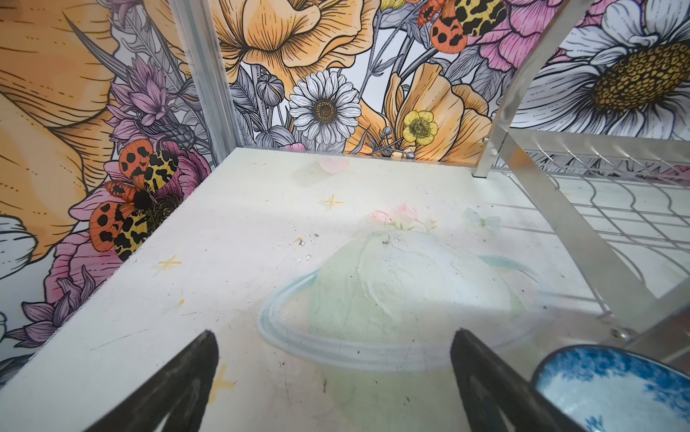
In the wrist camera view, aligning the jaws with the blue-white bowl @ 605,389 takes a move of 0.154 metres to the right and 0.060 metres down.
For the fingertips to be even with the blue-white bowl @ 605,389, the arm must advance 0.017 metres.
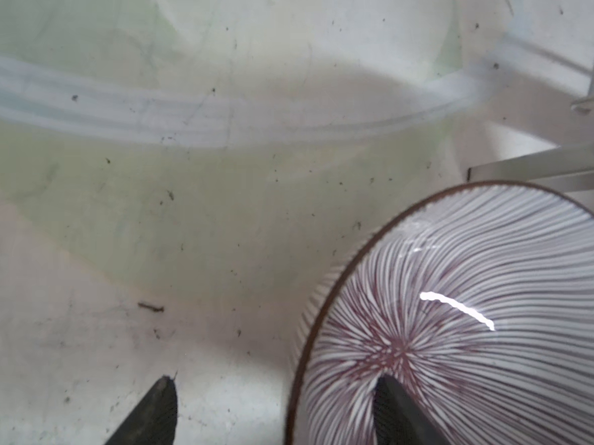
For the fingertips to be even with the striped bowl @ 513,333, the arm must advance 0.024 metres.
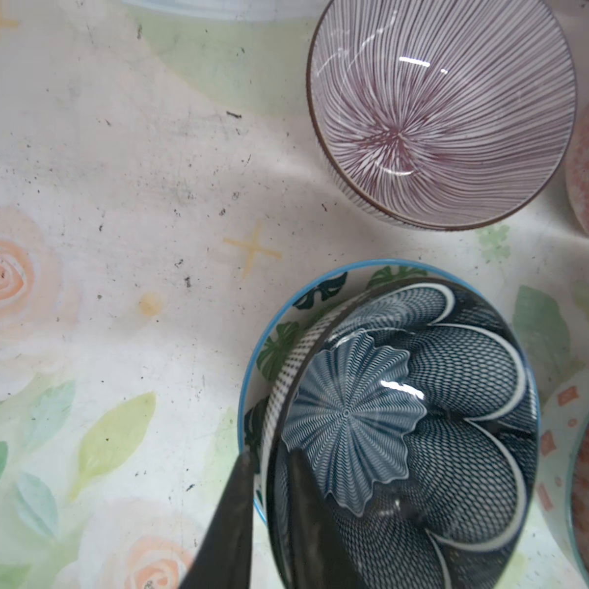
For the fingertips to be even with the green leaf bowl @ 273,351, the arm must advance 0.045 metres.
